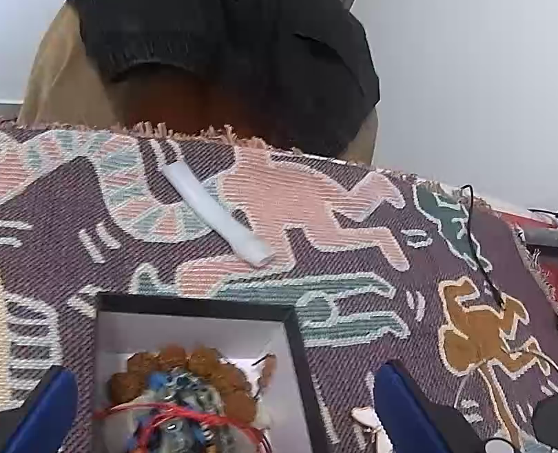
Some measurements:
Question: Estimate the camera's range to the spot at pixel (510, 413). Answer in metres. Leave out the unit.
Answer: 0.312

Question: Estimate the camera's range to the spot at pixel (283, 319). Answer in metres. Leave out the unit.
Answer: 0.224

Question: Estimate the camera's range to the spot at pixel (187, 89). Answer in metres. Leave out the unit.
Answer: 0.517

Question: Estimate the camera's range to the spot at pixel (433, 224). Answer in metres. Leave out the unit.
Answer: 0.472

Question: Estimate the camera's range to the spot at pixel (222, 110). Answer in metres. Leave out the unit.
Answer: 0.575

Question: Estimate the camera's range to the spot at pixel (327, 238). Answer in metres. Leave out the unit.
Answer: 0.383

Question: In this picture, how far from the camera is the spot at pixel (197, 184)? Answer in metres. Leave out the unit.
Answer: 0.348

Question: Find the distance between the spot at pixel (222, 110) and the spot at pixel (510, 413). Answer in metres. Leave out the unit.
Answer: 0.509

